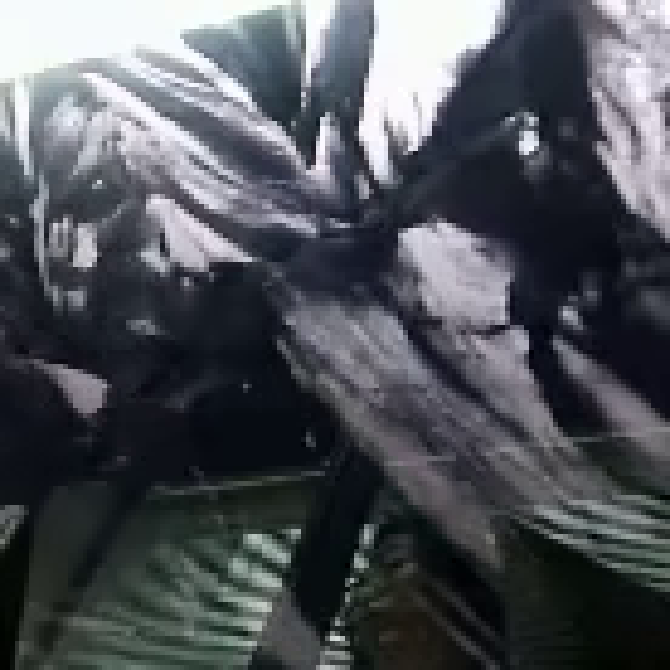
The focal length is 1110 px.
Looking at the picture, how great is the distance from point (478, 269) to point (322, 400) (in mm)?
63

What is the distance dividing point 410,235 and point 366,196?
0.015m

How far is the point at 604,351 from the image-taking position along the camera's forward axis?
0.293 metres

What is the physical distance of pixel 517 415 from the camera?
310 mm

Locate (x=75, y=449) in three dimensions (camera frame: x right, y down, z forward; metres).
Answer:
(-0.084, 0.037, 0.354)

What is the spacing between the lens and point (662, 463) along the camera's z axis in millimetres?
308

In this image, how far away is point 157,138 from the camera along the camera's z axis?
0.285 meters

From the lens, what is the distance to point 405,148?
10.74 inches

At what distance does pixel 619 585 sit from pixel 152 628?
285 mm

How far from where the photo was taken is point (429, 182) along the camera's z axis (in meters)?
0.277

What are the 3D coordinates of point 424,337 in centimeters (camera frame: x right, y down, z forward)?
(2.4, 0.1, 30.2)

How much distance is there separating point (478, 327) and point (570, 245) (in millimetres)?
33

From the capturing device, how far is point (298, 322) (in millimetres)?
308

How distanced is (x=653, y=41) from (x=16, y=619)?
17.9 centimetres

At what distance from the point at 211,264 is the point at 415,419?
73 mm

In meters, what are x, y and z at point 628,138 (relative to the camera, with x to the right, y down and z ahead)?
(0.066, -0.044, 0.261)

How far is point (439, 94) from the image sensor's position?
264mm

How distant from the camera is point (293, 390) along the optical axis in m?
0.322
